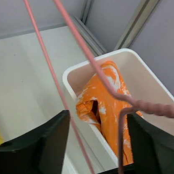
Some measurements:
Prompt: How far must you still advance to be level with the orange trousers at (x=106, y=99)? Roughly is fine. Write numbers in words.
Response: Five inches.

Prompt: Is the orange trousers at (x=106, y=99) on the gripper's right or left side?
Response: Right.

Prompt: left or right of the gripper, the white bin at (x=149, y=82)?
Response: Right.

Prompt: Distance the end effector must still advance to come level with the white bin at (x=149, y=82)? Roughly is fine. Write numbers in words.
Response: Eleven inches.

